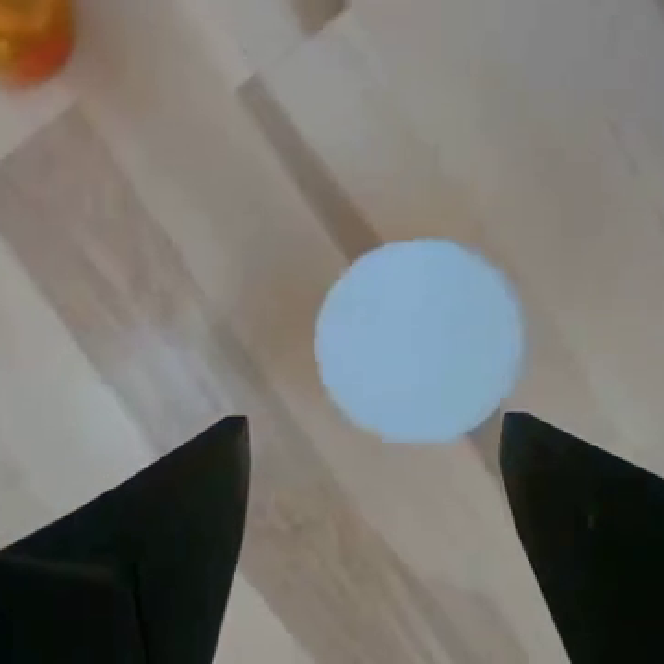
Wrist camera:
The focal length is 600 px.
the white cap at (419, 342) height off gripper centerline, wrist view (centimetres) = up: 1.0
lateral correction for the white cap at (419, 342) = right
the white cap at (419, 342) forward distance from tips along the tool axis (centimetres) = 2.7
